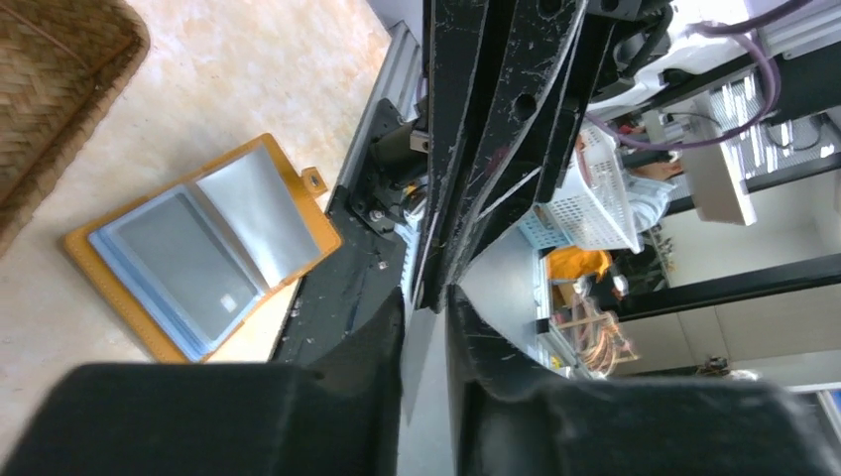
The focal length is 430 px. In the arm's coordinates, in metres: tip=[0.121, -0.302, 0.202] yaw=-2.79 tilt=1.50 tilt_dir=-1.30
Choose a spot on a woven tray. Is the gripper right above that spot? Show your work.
Woven tray: at (74, 42)
Spot straight below the gripper: (163, 379)
Error right in the picture ≈ -0.117 m
Error up in the picture ≈ 0.160 m
Picture right, in the arm's axes = (cos(yaw), sin(yaw)) = (cos(-2.79), sin(-2.79)) = (-0.939, -0.344)
Picture up, in the arm's axes = (-sin(yaw), cos(yaw)) = (0.344, -0.939)
Move = error right * picture right + error up * picture up = -0.117 * (-0.939, -0.344) + 0.160 * (0.344, -0.939) = (0.165, -0.110) m
Goal = tip + move = (0.121, -0.302) + (0.165, -0.110) = (0.286, -0.412) m
Distance to move = sqrt(0.165^2 + (-0.110)^2) = 0.198 m
Lined up (within 0.02 m)? 0.198 >= 0.02, so no
